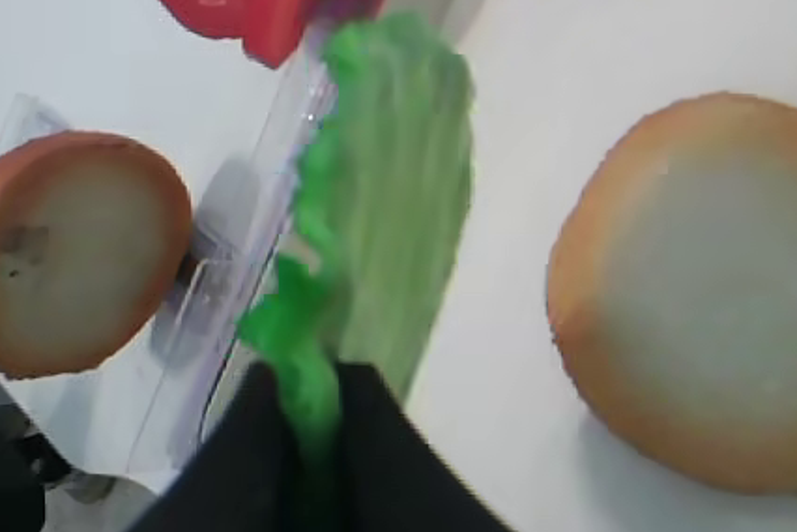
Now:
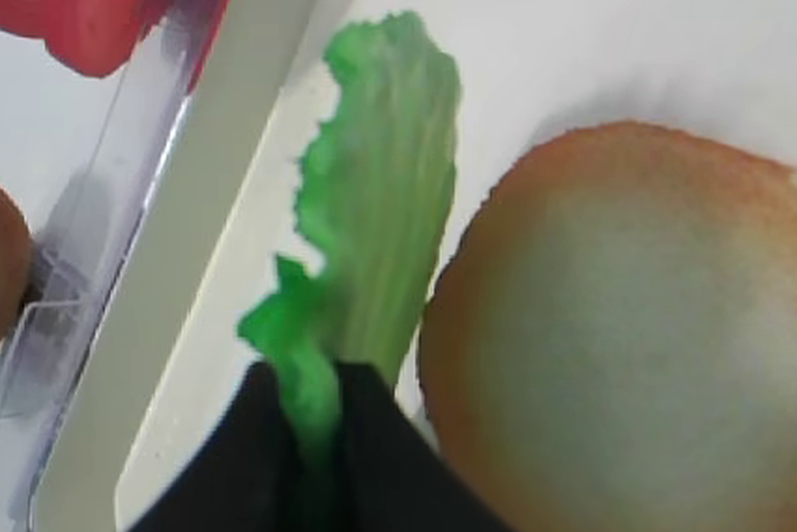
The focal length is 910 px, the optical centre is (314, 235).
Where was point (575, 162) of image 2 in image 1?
[679, 126]
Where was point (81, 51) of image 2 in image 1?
[267, 46]
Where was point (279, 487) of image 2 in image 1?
on the gripper
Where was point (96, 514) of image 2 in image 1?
hidden
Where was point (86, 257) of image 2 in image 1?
[235, 229]
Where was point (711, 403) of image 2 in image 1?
[794, 311]
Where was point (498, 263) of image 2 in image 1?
[614, 210]
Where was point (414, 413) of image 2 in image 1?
[535, 343]
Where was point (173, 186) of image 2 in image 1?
hidden
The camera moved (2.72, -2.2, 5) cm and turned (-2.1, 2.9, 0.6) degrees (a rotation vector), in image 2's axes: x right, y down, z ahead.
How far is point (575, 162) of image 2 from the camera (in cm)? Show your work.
Same point in image 1: (679, 126)
Lens distortion: small
Corrected for the turn = (679, 126) rotated by (2.1, -2.9, -0.6) degrees = (627, 91)
Disparity in y = 91 - 162 = -71 px
Pixels from centre = 91 - 235 = -144 px
Depth = (focal length * move down - pixels from centre * move ahead) / disparity = (910 * (-2.2) - (-144) * 5) / (-71) = (-2002 - (-720)) / (-71) = -1282 / (-71) = 18.1 cm
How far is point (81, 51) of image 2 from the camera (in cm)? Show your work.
Same point in image 1: (267, 46)
Lens distortion: small
Corrected for the turn = (267, 46) rotated by (2.1, -2.9, -0.6) degrees = (218, 11)
Disparity in x = 218 - 81 = 137 px
Pixels from centre = 218 - 314 = -96 px
Depth = (focal length * move right - pixels from centre * move ahead) / disparity = (910 * 2.72 - (-96) * 5) / 137 = (2475.2 - (-480)) / 137 = 2955.2 / 137 = 21.6 cm
